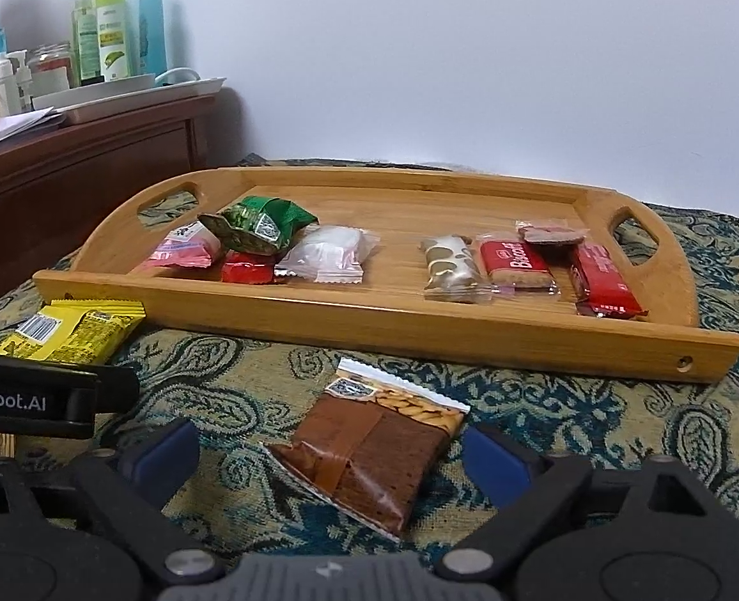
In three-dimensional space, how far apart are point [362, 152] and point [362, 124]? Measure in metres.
0.041m
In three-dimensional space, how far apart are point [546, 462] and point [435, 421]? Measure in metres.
0.076m
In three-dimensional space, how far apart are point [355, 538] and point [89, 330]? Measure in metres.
0.165m
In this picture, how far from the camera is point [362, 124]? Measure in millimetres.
642mm
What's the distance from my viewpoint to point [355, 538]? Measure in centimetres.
13.0cm
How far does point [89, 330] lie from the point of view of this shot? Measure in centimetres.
20.7cm
